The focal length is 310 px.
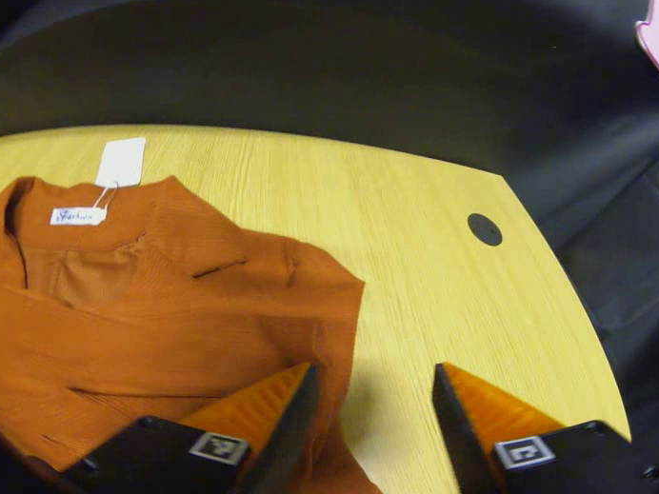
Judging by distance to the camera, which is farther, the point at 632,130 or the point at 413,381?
the point at 632,130

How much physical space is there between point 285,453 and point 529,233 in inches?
16.39

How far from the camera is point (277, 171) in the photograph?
279 mm

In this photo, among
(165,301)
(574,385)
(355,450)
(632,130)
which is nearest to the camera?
(355,450)

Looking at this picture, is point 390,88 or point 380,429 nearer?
point 380,429

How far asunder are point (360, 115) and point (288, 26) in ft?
0.46

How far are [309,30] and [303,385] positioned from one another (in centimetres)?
28.6

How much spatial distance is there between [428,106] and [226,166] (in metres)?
0.22

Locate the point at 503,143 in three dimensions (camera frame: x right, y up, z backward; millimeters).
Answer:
(238, 170, -355)

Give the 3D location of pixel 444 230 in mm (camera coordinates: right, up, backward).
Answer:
(118, 19, -297)

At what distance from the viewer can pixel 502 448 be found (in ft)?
0.18

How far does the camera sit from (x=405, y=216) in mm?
295

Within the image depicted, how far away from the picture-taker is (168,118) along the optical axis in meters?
0.27

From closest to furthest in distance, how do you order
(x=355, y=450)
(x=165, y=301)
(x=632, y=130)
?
(x=355, y=450) → (x=165, y=301) → (x=632, y=130)

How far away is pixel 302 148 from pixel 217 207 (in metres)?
0.13

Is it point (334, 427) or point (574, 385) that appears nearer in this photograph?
point (334, 427)

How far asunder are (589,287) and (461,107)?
66.0 centimetres

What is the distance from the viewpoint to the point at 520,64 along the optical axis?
22.5cm

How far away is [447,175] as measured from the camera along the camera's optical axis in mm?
369

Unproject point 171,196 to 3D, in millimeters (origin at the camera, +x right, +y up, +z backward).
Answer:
(-124, 43, -212)

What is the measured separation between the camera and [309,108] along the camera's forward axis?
280 mm

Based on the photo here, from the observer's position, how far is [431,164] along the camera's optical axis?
37.5cm

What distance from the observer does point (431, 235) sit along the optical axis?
0.943 ft
